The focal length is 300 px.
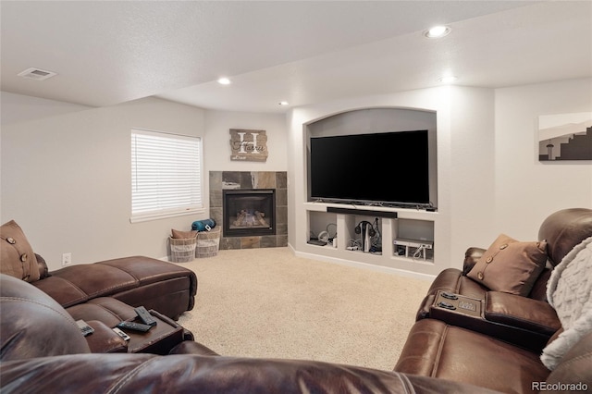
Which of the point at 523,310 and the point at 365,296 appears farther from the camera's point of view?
the point at 365,296

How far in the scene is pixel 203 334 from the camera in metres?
2.44

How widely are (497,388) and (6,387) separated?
1355 mm

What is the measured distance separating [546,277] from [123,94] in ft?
12.4

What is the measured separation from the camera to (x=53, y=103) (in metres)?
3.27

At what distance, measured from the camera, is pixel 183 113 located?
473 centimetres

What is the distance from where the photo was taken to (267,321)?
264cm

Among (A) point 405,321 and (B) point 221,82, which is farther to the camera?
(B) point 221,82

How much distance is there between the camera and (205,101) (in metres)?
4.48

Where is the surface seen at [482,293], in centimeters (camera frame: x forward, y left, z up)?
(194, -119, -62)

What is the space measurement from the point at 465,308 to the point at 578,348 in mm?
915

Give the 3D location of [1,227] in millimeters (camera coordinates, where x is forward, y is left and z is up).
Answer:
(2260, 2187, -230)

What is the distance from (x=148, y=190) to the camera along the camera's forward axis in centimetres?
439

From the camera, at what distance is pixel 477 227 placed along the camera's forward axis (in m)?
3.63

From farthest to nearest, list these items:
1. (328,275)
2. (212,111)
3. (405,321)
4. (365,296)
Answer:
(212,111) → (328,275) → (365,296) → (405,321)

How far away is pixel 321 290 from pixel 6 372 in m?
3.03

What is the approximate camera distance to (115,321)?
170 cm

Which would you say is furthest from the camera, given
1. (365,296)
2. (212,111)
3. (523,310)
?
(212,111)

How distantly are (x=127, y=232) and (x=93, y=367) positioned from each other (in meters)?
4.00

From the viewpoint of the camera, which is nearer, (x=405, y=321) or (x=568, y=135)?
(x=405, y=321)

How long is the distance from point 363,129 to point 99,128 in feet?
11.4

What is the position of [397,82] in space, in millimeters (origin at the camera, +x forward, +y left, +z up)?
(3443, -1146, 1292)

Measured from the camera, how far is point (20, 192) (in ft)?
10.0
